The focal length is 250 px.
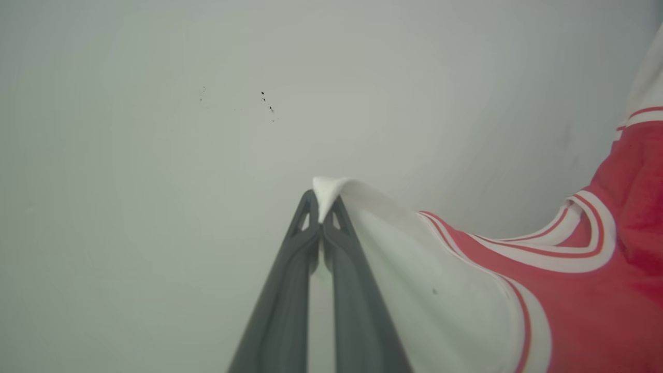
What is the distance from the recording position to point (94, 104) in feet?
1.201

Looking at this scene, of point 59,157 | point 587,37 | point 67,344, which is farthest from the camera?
point 587,37

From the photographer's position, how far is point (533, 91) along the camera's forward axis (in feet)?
1.622

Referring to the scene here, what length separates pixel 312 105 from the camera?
409mm

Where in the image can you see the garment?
[569, 305]

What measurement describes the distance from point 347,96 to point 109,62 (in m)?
0.365

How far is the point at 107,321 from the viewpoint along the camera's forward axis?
1.346ft

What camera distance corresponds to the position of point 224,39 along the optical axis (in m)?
0.387

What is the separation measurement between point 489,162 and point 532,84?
0.576 ft

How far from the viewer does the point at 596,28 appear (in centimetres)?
49.8

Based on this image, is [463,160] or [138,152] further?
[463,160]

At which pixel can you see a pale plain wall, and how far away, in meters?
[207, 130], 0.385 meters

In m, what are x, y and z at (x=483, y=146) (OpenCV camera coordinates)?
(0.305, -0.063, 0.496)

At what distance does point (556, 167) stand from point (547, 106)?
0.482 feet

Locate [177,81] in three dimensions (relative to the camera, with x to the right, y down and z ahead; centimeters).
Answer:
(-23.5, -15.0, 38.4)

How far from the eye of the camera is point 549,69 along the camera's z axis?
1.612ft

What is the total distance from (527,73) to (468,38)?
151mm

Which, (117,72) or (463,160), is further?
(463,160)

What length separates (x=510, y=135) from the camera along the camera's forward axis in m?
0.506
